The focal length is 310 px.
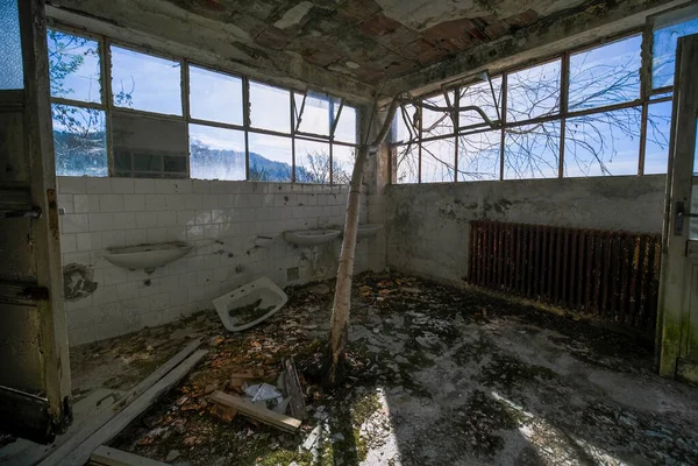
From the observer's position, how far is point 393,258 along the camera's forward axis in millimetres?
4902

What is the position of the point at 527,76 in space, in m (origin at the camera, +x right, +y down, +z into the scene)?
(1.93, -1.69, 3.36)

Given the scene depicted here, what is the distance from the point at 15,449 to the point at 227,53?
3342mm

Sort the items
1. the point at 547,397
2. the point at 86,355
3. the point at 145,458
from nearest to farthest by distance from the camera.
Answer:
the point at 145,458
the point at 547,397
the point at 86,355

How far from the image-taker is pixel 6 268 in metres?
1.30

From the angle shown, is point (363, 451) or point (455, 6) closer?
point (363, 451)

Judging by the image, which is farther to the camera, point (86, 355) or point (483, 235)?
point (483, 235)

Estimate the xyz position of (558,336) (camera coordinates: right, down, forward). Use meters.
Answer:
(1.85, 0.91, 2.74)

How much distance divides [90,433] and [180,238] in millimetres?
1823

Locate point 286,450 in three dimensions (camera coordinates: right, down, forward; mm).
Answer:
(-310, 1079, 1550)

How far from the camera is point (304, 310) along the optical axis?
342 centimetres

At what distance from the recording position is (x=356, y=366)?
7.47ft

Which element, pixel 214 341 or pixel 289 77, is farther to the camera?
pixel 289 77

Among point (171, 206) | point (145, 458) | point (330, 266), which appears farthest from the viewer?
point (330, 266)

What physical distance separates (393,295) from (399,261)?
1.02 m

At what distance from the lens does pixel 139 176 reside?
287 centimetres

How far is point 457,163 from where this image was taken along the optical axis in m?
3.98

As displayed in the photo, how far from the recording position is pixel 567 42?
2896 mm

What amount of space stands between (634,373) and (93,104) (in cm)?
465

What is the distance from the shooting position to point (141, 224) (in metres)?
2.84

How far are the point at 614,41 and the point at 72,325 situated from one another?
529 centimetres

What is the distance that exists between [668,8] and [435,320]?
3.13m

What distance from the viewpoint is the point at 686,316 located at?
2008 mm
